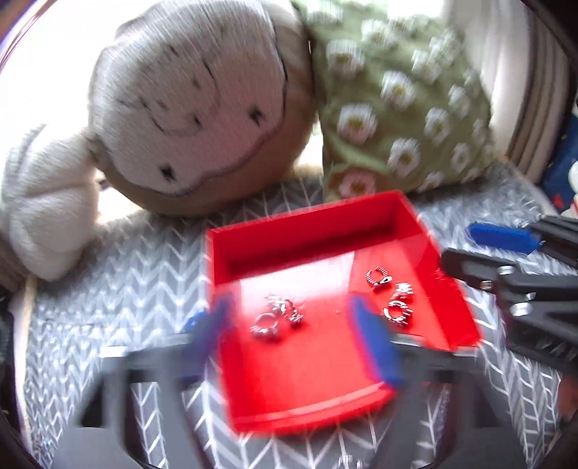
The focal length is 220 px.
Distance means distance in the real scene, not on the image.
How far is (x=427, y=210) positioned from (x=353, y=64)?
0.215 m

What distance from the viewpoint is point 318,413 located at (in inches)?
5.24

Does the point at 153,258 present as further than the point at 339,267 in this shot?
Yes

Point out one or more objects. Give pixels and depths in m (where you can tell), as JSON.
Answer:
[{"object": "red tray", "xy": [325, 379], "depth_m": 0.164}, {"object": "grey chevron-patterned cloth", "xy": [126, 289], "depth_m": 0.231}, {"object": "green daisy-print cushion", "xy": [397, 101], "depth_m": 0.205}, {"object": "cream knot cushion", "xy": [47, 209]}]

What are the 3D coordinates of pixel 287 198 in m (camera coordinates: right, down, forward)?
(-0.001, -0.057, 0.303)

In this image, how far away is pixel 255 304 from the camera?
0.214m

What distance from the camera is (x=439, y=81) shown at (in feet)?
0.636

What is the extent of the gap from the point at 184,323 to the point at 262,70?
28.4 cm

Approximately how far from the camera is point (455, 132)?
0.225m

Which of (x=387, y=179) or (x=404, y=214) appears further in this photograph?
(x=387, y=179)

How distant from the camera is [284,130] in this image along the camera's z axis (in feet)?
0.821

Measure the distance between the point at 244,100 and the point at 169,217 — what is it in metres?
0.205

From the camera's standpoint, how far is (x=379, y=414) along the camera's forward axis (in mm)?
137

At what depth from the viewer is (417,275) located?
0.702 ft

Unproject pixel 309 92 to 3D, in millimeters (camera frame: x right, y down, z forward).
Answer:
(28, -190, 241)

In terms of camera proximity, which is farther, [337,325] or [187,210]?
[187,210]

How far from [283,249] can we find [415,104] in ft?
0.809

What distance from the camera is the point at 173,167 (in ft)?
0.732
